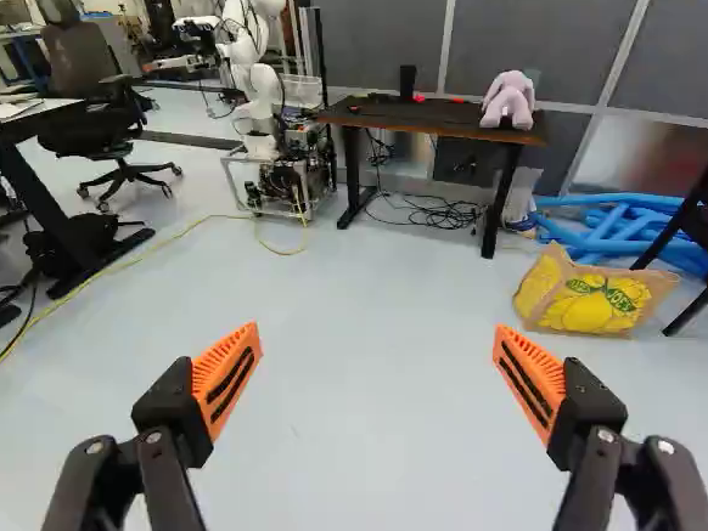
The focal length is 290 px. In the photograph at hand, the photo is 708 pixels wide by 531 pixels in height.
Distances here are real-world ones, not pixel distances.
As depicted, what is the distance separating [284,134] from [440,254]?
109.2 centimetres

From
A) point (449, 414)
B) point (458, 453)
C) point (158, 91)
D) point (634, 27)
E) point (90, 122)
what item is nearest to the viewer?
point (458, 453)

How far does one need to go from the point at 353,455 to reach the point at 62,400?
3.510ft

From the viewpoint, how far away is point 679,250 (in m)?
1.36

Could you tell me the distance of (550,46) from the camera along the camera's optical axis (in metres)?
1.34

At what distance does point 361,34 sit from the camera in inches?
64.45

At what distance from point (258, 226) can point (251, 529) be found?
1.51 meters

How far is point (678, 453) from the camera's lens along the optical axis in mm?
85

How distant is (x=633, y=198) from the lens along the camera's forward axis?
5.069ft

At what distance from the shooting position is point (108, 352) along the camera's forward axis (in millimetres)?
1229

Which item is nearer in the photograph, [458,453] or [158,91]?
[458,453]

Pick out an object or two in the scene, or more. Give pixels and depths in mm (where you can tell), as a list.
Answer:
- office chair (91, 88)
- light purple plush toy (507, 97): 1142 mm
- dark table (445, 116): 1400 mm

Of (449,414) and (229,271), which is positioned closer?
(449,414)

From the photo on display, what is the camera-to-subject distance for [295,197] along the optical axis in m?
1.78

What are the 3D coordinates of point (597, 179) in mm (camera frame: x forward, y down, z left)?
(1609, -515, -1447)

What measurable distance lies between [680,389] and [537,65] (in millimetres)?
1575

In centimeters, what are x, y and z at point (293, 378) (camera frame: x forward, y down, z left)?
(108.5, 41.9, 22.1)

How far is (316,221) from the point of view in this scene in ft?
6.25
